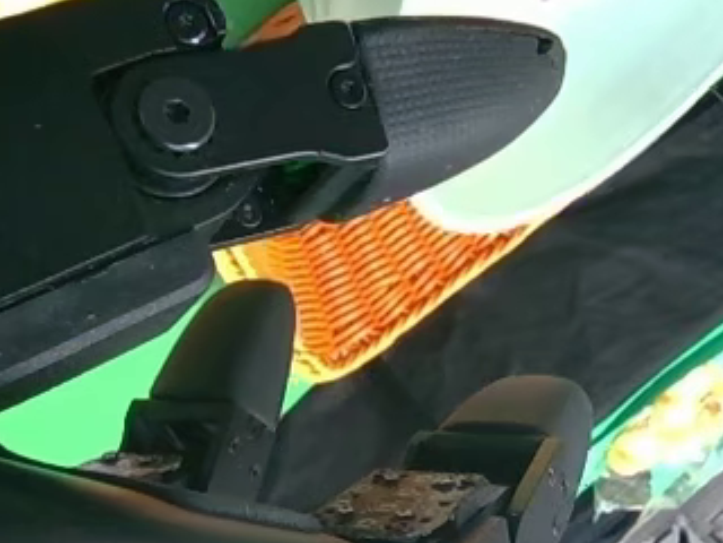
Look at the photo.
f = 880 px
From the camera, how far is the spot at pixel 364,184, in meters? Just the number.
0.098

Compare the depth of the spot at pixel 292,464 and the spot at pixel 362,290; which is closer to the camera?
spot at pixel 362,290

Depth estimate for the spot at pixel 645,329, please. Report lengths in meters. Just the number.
0.970

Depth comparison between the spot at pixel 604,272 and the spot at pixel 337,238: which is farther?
spot at pixel 604,272

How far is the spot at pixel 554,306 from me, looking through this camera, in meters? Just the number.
1.016

